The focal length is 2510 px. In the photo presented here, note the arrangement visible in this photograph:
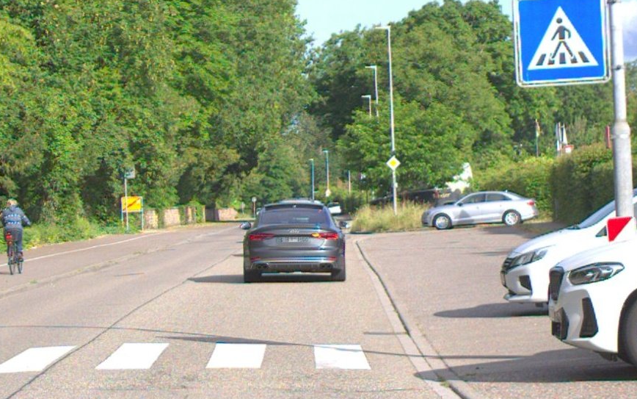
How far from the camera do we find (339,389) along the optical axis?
2156cm

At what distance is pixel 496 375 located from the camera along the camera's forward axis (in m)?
23.0

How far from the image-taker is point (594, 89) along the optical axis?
22344mm

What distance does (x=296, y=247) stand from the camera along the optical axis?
4361 cm

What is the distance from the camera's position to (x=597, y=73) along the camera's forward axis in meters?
22.3

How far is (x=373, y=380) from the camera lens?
889 inches

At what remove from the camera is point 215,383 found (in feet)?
72.1

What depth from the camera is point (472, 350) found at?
26761 millimetres

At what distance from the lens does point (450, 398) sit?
20.4m
